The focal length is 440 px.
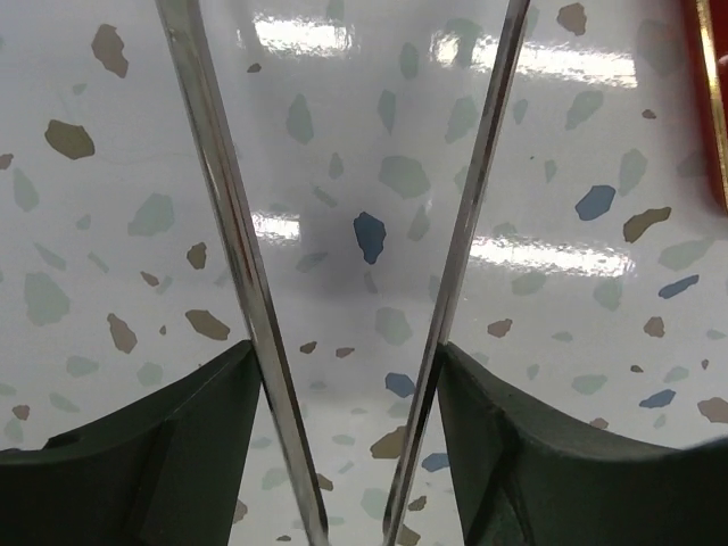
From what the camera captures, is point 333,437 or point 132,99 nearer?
point 132,99

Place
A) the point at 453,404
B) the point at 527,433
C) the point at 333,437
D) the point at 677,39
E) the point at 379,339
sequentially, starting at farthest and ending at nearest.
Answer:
the point at 333,437 → the point at 379,339 → the point at 677,39 → the point at 453,404 → the point at 527,433

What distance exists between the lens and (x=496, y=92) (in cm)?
15.8

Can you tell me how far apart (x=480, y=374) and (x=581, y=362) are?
11.3cm

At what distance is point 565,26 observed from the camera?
148 millimetres

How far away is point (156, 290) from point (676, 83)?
219mm

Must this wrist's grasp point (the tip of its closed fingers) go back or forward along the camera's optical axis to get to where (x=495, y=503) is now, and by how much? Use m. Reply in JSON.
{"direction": "back", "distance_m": 0.065}

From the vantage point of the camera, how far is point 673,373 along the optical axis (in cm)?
19.9

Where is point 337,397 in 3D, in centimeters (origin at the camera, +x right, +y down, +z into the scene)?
(-1.6, 5.8, 21.3)

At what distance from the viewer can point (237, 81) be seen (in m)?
0.160

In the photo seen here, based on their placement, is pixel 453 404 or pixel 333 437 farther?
pixel 333 437

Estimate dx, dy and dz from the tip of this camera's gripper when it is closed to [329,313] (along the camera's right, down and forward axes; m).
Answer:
(-0.010, -0.008, 0.047)

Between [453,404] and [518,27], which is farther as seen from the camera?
[518,27]

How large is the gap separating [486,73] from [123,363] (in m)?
0.203

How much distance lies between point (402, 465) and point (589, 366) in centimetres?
10.2

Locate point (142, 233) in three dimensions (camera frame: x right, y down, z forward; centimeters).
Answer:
(-9.6, -1.8, 18.5)

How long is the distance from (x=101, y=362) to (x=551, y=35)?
0.773ft

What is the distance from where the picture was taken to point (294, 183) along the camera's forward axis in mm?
174

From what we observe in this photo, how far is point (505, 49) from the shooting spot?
0.152 meters

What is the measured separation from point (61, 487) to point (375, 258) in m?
0.141

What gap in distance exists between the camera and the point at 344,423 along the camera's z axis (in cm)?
21.9

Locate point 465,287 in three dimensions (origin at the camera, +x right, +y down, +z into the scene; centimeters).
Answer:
(4.0, 0.4, 18.7)

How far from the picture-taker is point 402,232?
0.179 meters

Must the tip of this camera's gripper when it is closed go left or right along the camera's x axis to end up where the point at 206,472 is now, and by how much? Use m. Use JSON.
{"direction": "left", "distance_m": 0.029}

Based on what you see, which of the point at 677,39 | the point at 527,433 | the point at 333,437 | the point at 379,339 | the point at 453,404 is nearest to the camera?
the point at 527,433

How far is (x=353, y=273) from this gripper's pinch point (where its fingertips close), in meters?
0.047

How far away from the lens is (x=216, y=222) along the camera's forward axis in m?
0.181
